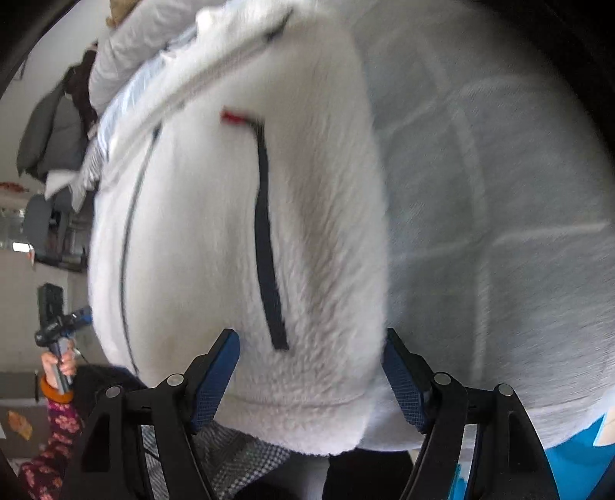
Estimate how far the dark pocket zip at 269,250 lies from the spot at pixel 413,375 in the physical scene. 9.5 cm.
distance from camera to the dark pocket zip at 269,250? 13.0 cm.
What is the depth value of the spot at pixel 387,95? 10.4 cm.
